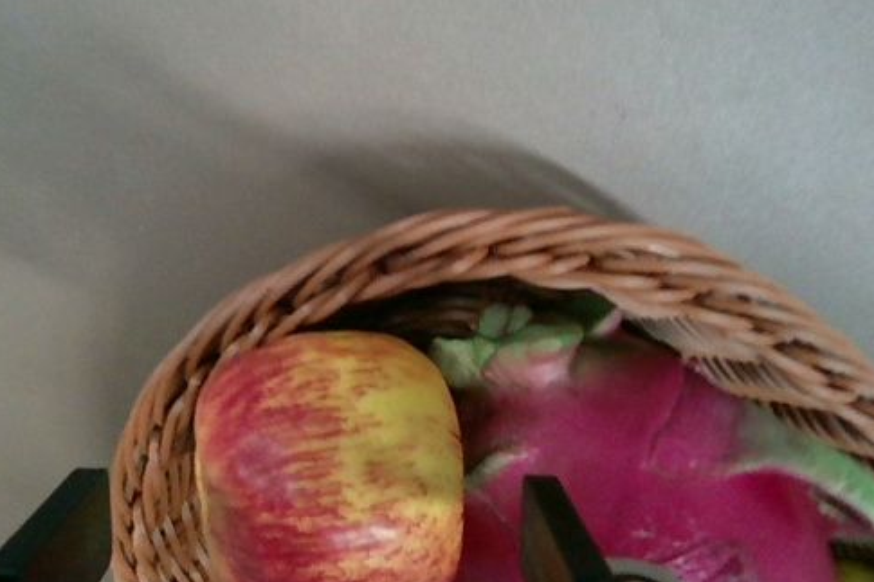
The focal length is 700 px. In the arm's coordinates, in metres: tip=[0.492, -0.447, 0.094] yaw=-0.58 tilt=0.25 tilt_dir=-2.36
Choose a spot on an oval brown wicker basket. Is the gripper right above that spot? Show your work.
Oval brown wicker basket: at (319, 289)
Going straight down, the gripper lands at: (316, 514)
Gap right in the picture ≈ -0.001 m
Gap up in the picture ≈ 0.044 m
Picture right, in the arm's axes = (cos(yaw), sin(yaw)) = (cos(-0.58), sin(-0.58)) = (0.836, -0.548)
Picture up, in the arm's axes = (-sin(yaw), cos(yaw)) = (0.548, 0.836)
Move = gap right × picture right + gap up × picture up = -0.001 × (0.836, -0.548) + 0.044 × (0.548, 0.836) = (0.023, 0.037) m
New position = tip + move = (0.492, -0.447) + (0.023, 0.037) = (0.515, -0.410) m
Distance to move = √(0.023² + 0.037²) = 0.044 m
Lined up (within 0.02 m)? 0.044 ≥ 0.02, so no
